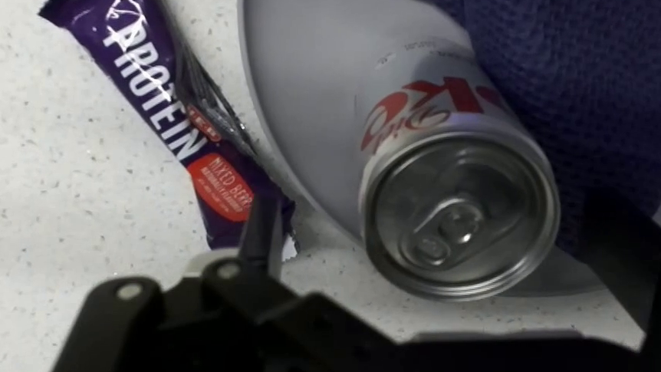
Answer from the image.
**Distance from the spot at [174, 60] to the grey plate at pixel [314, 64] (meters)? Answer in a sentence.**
The distance is about 0.058 m.

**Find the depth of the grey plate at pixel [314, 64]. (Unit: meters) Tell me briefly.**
Roughly 0.236 m from the viewpoint.

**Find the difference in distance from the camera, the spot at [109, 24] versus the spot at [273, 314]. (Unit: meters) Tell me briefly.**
Something like 0.119 m.

